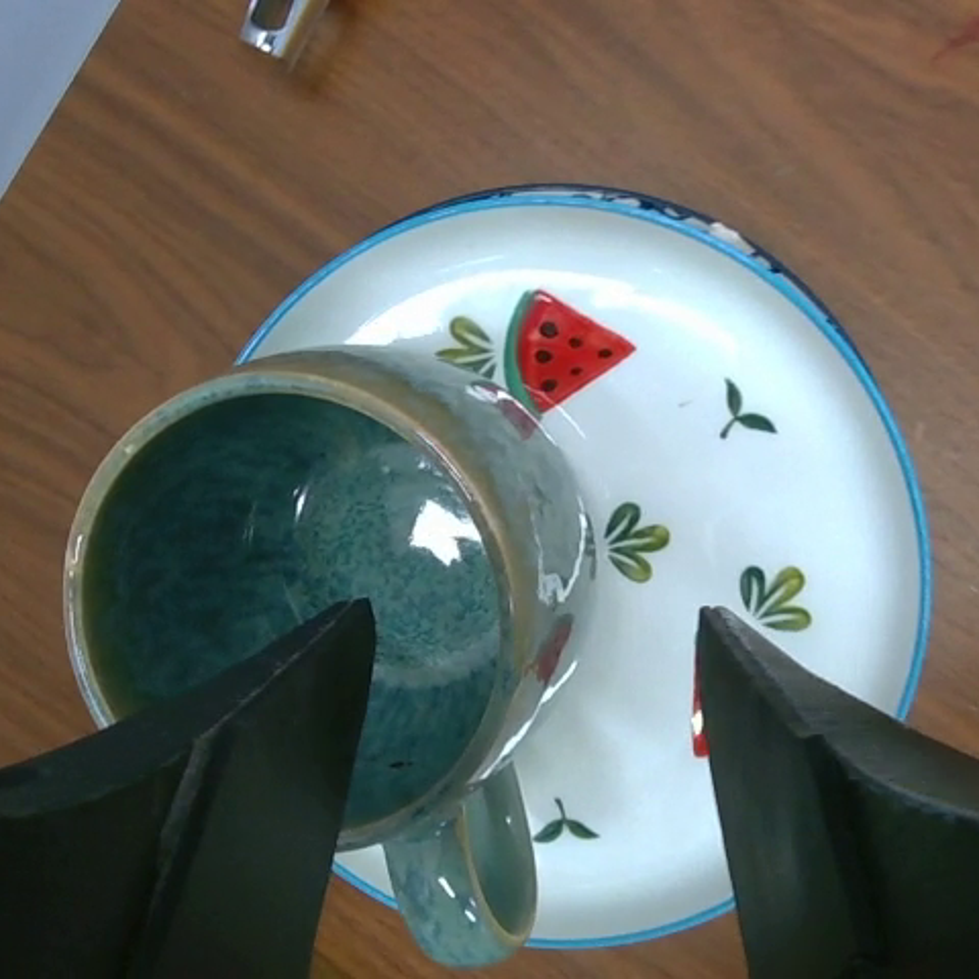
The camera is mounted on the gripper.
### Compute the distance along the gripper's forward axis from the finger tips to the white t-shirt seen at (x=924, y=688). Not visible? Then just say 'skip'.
skip

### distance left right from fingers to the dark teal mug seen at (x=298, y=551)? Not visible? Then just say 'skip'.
6.3 cm left.

